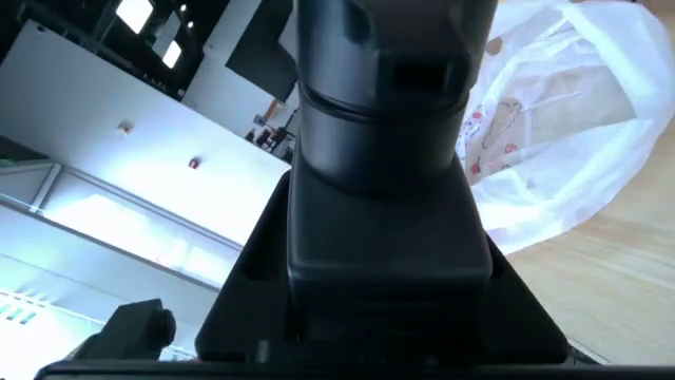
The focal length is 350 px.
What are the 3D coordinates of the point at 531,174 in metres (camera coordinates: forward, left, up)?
(0.357, -0.203, 0.015)

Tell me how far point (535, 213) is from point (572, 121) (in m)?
0.157

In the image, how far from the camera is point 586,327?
303 millimetres

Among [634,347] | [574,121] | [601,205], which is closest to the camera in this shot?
[634,347]

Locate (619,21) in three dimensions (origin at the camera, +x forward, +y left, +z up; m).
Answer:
(0.347, -0.287, 0.170)

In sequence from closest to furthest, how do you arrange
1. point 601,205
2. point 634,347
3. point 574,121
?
point 634,347, point 601,205, point 574,121

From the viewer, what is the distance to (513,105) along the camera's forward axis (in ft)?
1.641

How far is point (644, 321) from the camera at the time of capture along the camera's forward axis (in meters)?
0.270

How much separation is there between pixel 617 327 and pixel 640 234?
0.274 ft

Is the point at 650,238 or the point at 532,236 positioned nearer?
the point at 650,238

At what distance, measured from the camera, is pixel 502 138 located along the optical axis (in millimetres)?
507

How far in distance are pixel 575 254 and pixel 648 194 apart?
8.1 centimetres

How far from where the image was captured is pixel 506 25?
0.437 meters

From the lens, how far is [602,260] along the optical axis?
318mm

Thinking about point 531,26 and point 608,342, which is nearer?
point 608,342

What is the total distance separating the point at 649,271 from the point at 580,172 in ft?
0.312

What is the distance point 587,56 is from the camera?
0.416 m

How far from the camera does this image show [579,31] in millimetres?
398

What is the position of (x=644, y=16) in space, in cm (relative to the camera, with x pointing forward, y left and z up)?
(33.4, -30.0, 16.8)

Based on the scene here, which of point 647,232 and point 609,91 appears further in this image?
point 609,91

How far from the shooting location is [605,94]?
1.291 feet

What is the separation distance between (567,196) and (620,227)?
54 millimetres

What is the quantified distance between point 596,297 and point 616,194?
0.102 meters
